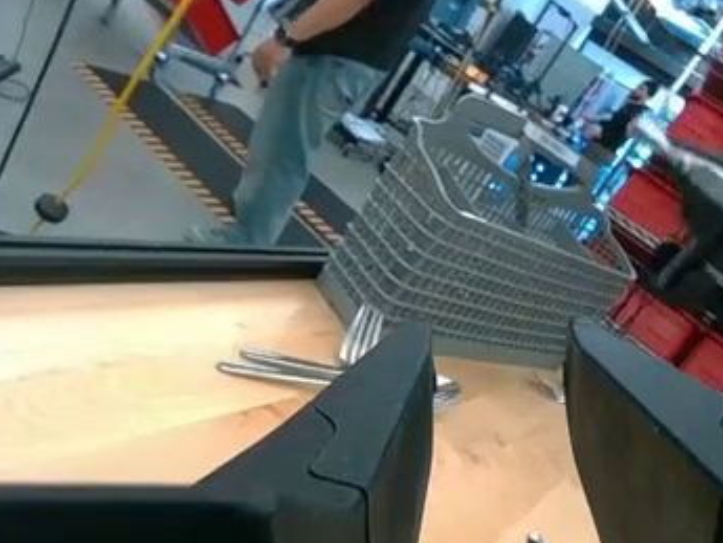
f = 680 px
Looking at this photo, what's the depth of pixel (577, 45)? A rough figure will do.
467cm, roughly.

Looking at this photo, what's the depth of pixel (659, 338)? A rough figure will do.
264cm, roughly.

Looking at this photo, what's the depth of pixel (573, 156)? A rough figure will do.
62cm, roughly.

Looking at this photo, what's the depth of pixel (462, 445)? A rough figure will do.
49cm, roughly.

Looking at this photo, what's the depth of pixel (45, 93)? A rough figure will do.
300cm, roughly.

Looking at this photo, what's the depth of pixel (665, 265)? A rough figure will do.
54cm, roughly.

